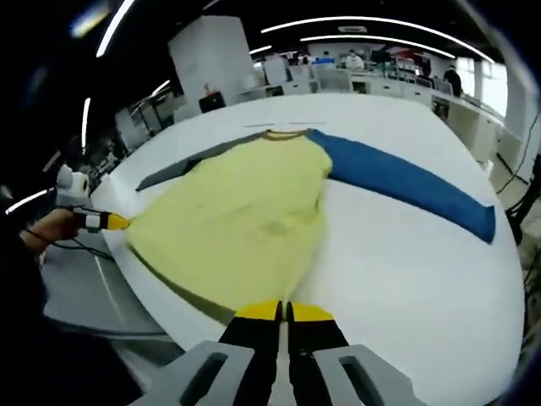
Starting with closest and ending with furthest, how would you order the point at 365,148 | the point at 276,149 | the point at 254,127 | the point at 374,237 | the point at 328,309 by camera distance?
the point at 328,309
the point at 374,237
the point at 365,148
the point at 276,149
the point at 254,127

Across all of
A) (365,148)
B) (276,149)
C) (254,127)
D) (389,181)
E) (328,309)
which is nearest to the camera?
(328,309)

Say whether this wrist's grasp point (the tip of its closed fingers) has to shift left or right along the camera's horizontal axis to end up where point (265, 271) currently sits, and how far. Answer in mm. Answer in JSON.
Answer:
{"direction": "left", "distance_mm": 26}

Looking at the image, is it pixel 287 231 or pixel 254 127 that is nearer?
pixel 287 231

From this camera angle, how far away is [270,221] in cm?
21.3

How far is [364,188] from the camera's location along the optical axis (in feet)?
0.790

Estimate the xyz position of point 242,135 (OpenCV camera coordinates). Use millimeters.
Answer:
(-116, -249, 504)

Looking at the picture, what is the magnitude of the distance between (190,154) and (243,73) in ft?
10.408

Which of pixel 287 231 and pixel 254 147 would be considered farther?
pixel 254 147

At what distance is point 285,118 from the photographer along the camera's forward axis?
529 mm

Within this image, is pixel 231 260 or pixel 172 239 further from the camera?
pixel 172 239

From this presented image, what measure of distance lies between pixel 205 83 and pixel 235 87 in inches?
21.75

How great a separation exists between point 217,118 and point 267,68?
6.322 feet

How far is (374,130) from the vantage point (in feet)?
1.190

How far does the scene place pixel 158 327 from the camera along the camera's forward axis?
15.8 centimetres

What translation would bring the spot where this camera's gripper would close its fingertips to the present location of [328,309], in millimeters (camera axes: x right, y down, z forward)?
(34, 30, 20)

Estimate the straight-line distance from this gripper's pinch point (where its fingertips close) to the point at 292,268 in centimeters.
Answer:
4.6

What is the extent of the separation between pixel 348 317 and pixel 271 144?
0.358 meters

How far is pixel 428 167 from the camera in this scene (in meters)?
0.241

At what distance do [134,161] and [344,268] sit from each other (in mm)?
1262

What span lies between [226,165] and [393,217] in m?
0.317

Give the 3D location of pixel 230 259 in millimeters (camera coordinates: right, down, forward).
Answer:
(-55, 47, 191)

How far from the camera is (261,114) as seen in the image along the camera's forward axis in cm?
63.5

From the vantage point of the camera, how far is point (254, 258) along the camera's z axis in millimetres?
186

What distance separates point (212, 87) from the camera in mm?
2196

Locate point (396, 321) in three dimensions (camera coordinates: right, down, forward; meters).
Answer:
(0.107, 0.097, 0.119)

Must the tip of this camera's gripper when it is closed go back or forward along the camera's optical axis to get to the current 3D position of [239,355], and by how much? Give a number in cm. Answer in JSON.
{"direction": "back", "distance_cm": 7.6}
